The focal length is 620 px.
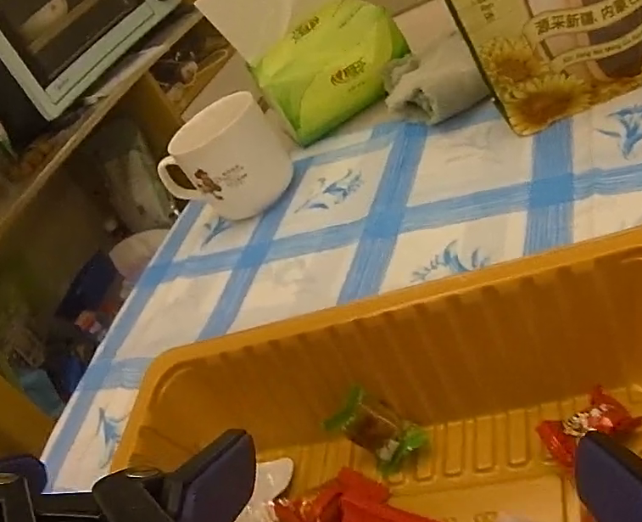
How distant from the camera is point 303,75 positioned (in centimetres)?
55.6

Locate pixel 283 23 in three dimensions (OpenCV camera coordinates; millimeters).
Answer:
(-40, -222, 569)

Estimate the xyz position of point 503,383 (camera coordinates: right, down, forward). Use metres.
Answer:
(0.080, 0.054, 0.268)

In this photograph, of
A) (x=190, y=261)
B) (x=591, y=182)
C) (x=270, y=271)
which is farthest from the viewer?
(x=190, y=261)

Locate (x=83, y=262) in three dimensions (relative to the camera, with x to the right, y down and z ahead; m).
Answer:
(-0.536, 0.000, 1.358)

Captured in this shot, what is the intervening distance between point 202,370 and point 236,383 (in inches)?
0.78

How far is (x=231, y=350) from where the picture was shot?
1.014 feet

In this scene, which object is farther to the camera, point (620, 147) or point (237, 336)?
point (620, 147)

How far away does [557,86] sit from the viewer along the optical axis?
40.2 cm

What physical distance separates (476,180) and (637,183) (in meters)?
0.114

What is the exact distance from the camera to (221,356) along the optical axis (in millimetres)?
313

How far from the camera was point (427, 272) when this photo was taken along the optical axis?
376 mm

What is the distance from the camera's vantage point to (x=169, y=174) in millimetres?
556

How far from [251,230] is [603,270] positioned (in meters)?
0.345

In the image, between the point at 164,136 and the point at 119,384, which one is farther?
the point at 164,136

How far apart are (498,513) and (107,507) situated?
7.90 inches

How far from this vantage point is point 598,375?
0.822ft

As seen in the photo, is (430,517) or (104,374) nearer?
(430,517)

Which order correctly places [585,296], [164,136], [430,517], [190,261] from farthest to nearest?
[164,136]
[190,261]
[430,517]
[585,296]

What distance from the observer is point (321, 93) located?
1.834 ft

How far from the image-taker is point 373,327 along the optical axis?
0.274 metres

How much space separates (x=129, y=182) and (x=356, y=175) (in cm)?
85.0

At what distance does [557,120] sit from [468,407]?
238 millimetres
